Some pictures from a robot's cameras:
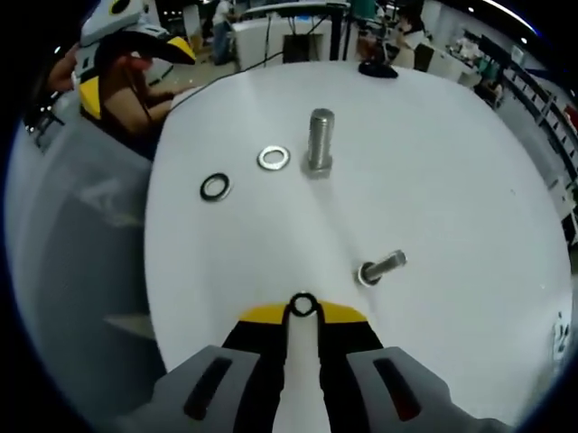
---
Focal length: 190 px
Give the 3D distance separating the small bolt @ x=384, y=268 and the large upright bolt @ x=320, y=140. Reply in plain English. About 0.111 m apart.
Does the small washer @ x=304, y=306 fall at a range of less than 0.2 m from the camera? Yes
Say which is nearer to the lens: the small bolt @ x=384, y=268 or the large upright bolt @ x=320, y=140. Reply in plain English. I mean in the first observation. The small bolt is nearer.
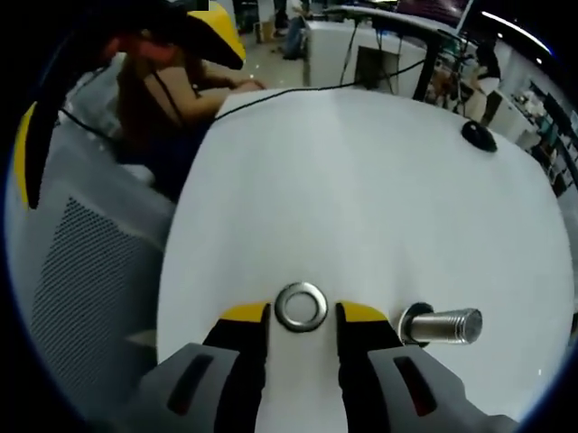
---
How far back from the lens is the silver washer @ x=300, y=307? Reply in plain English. Around 0.123 m.
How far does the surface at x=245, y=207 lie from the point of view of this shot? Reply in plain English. It's roughly 0.162 m from the lens.
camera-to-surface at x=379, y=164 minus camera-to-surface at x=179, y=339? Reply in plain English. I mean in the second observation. It's 0.071 m deeper.
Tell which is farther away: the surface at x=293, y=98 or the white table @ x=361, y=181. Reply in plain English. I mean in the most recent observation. The farther one is the surface at x=293, y=98.
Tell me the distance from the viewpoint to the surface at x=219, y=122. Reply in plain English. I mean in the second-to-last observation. The camera is 0.239 m from the surface at x=219, y=122.
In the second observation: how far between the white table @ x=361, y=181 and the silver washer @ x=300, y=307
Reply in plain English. It's about 0.124 m.
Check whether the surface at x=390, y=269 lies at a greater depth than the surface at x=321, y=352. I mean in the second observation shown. Yes
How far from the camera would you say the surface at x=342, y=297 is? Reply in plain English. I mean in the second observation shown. Approximately 0.125 m.
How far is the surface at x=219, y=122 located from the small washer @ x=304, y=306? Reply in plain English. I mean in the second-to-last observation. I'd say 0.261 m.
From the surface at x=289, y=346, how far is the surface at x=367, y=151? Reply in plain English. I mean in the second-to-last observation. They're about 0.212 m apart.
